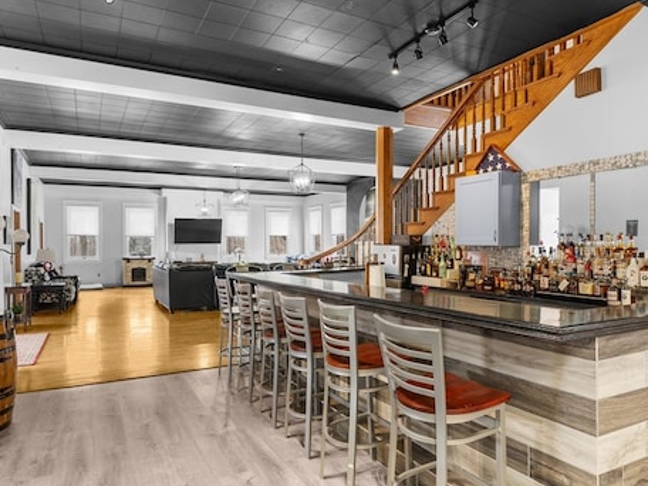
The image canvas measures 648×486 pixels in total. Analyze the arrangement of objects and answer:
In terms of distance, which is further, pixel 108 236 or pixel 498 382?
pixel 108 236

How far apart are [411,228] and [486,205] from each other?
1510mm

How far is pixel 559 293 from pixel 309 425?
265cm

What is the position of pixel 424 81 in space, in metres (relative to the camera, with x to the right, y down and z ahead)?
(1.27, -2.04, 6.05)

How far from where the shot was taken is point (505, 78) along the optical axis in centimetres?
546

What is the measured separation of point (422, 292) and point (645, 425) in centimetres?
142

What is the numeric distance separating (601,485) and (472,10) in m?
3.86

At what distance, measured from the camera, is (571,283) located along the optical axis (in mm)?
4203

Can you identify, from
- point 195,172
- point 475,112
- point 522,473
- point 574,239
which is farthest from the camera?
point 195,172

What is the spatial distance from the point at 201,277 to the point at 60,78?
545cm

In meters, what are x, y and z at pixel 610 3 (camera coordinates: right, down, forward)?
(2.45, -2.04, 4.11)

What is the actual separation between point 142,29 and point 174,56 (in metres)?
0.66

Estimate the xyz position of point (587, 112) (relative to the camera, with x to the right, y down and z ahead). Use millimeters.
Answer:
(2454, -1204, 4427)

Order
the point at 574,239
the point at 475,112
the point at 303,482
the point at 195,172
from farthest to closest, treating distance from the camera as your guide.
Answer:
1. the point at 195,172
2. the point at 475,112
3. the point at 574,239
4. the point at 303,482

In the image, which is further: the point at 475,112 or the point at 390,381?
the point at 475,112

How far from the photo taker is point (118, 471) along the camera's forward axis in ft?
9.56

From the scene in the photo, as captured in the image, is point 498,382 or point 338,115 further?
point 338,115

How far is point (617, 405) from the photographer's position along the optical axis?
76.8 inches

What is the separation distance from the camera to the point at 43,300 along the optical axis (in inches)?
373

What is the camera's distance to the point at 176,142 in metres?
9.53

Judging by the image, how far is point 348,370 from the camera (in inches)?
105

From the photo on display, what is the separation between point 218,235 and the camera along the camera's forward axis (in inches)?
603

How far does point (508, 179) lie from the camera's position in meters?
4.87
